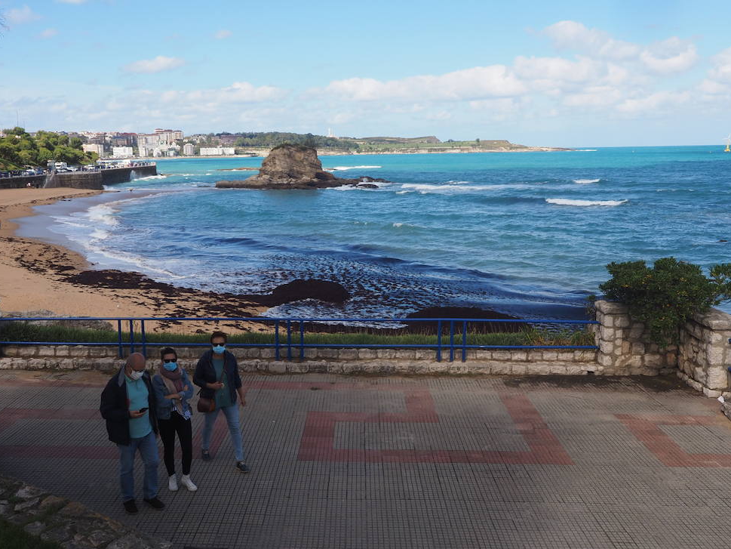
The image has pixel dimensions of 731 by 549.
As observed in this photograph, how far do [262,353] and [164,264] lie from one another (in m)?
24.5

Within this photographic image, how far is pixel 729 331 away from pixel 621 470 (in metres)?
3.39

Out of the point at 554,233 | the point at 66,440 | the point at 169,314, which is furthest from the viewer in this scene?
the point at 554,233

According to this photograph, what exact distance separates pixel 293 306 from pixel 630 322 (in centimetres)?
1516

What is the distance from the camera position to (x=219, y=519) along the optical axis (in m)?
6.87

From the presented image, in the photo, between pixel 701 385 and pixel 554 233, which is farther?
pixel 554 233

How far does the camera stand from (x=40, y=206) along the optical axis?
67.0 m

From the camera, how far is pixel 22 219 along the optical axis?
54.1 m

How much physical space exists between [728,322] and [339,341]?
661cm

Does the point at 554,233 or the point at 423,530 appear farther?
the point at 554,233

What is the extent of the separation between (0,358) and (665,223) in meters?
57.9

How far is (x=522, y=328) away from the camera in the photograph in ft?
54.7

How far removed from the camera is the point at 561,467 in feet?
27.3

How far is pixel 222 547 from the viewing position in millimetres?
6360

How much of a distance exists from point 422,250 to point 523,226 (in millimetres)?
16871

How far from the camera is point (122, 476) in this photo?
6.86 metres

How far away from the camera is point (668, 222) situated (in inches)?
2342

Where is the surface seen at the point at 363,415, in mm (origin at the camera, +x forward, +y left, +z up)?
(9698, 50, -2072)

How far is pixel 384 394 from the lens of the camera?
10573 mm

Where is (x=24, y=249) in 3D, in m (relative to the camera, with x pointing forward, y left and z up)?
(36.09, 19.74, 1.43)

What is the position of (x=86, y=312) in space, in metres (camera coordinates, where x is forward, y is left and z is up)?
(21.78, 9.64, -1.31)

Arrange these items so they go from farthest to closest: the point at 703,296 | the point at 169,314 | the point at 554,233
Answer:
1. the point at 554,233
2. the point at 169,314
3. the point at 703,296

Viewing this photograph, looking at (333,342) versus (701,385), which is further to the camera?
(333,342)
